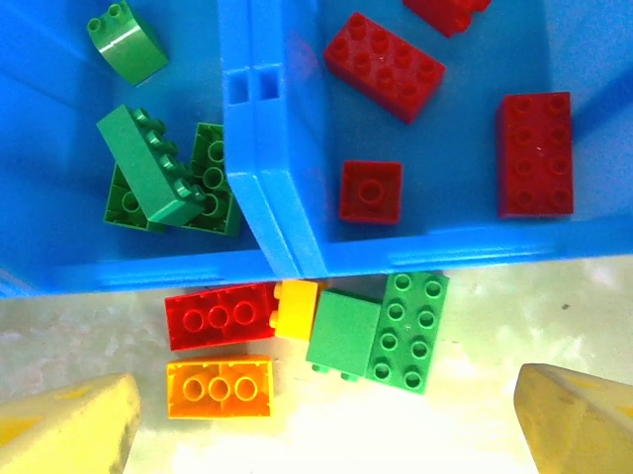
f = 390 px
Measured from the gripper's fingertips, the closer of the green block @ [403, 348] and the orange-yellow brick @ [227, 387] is the green block.
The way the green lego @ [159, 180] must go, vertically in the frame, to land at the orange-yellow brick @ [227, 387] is down.
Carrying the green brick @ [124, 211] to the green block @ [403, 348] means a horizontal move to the right in the frame.
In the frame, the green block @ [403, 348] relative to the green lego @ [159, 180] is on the right.
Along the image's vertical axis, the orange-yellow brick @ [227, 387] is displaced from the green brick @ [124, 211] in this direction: down.
